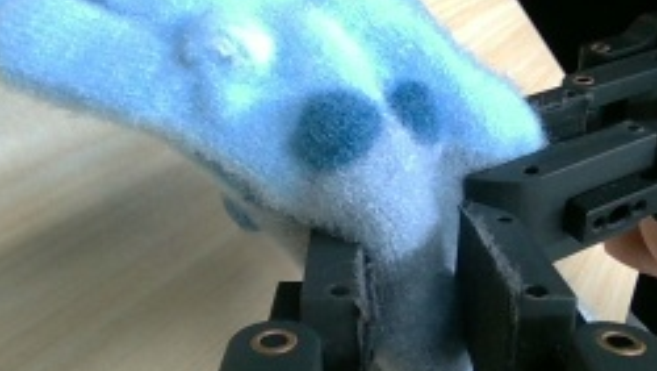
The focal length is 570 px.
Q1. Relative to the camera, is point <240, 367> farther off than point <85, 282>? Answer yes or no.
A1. No.

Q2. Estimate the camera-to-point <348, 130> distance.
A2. 0.088 m.

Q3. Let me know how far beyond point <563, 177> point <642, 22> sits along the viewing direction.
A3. 0.076 m.

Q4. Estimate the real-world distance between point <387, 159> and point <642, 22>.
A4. 0.126 m.

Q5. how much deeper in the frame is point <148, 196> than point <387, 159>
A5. 0.086 m.

